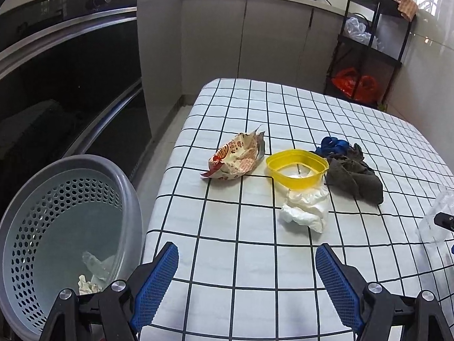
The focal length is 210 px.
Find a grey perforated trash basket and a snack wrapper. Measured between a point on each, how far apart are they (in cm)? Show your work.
Grey perforated trash basket: pixel (80, 204), depth ≈ 26.9 cm
Snack wrapper: pixel (237, 157), depth ≈ 26.8 cm
Difference in the image plane ≈ 28.3 cm
Depth difference = 26.9 - 26.8 = 0.1 cm
Distance = √(difference in the image plane² + depth difference²) = √(28.3² + 0.1²) = 28.3 cm
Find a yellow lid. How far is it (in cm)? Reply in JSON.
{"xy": [290, 157], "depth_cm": 28.0}
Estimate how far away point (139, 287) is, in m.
0.07
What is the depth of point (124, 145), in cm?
61.9
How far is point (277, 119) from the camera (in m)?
0.37
